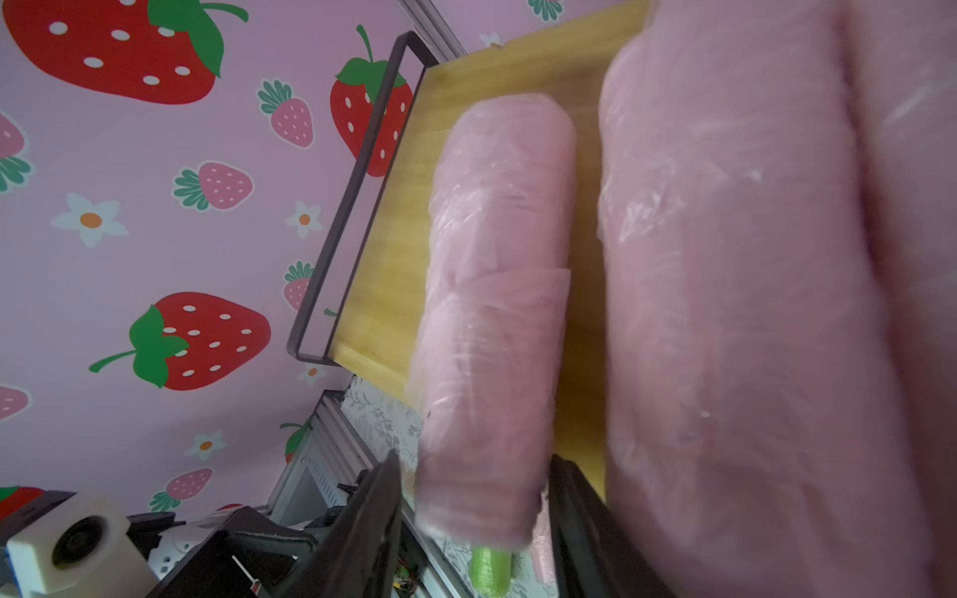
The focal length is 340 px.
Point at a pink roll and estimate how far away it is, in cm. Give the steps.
Pixel: (497, 289)
Opposite edges: (465, 542), (517, 95)
Size in the image = √((517 - 465)² + (542 - 95)²) = 450 px
Real size ≈ 13.7 cm
Depth = focal length · real size / size in the image = 340 · 13.7 / 450 = 10.4 cm
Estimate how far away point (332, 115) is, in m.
0.58
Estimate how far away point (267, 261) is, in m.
0.59
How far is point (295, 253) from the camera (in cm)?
61.7
